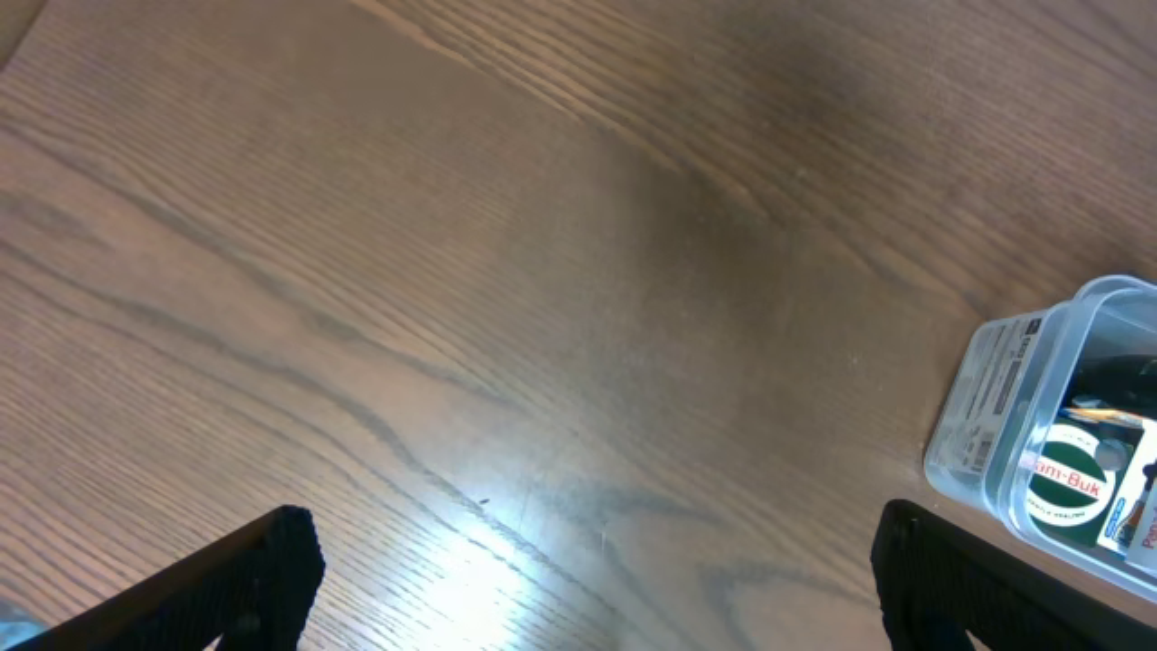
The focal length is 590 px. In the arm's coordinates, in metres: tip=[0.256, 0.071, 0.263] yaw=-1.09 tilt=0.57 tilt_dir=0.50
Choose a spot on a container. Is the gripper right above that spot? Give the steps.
Container: at (1025, 353)
Spot straight below the gripper: (587, 429)
Gap right in the picture: about 0.226 m
Gap up in the picture: about 0.044 m
Picture right, in the arm's axes = (cos(yaw), sin(yaw)) = (cos(-1.09), sin(-1.09)) = (0.462, -0.887)
Picture up, in the arm's axes = (-sin(yaw), cos(yaw)) = (0.887, 0.462)
Move = gap right * picture right + gap up * picture up = 0.226 * (0.462, -0.887) + 0.044 * (0.887, 0.462) = (0.143, -0.180) m
Target = tip + move = (0.256, 0.071) + (0.143, -0.180) = (0.399, -0.109) m
Length of the move = sqrt(0.143^2 + (-0.180)^2) = 0.230 m
Lined up (within 0.02 m)? 0.230 >= 0.02, so no
